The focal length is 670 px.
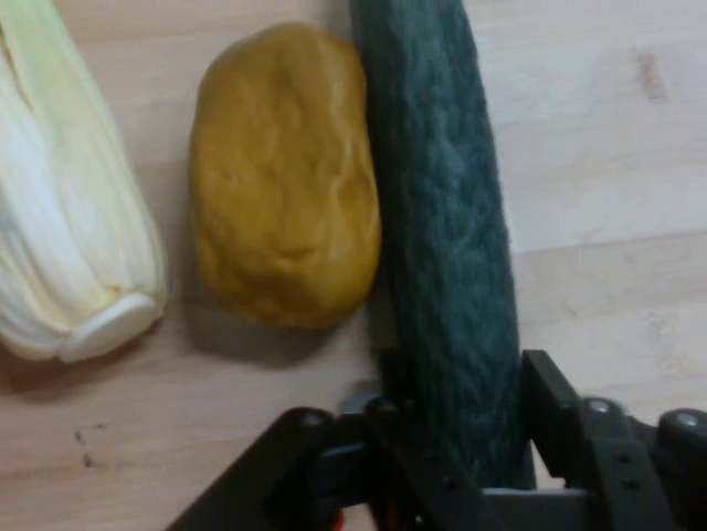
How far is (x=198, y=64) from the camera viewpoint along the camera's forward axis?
0.238 m

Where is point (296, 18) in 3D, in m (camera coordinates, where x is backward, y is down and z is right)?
(-0.244, -0.089, -0.021)

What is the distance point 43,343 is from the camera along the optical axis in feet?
0.611

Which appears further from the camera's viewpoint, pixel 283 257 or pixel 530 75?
pixel 530 75

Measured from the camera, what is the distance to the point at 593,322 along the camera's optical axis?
22.5 cm

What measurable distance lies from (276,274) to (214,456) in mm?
69

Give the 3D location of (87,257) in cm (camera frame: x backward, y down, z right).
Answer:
(-18.6, -0.2, -7.4)

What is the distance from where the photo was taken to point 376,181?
0.603ft

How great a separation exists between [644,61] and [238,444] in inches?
7.72

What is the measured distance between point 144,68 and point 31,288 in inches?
3.70

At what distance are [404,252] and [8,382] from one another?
135mm

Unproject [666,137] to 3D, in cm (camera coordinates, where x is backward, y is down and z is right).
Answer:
(-23.9, -4.5, 11.1)

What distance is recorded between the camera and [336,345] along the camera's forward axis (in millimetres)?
220

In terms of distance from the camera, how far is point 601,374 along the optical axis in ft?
0.725

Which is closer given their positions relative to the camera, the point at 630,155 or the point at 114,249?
the point at 114,249

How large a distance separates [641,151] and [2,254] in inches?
8.16

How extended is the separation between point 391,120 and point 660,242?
0.370 ft

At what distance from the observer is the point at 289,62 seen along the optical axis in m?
0.185

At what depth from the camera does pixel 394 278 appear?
0.582ft

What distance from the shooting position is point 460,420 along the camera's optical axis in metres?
0.158
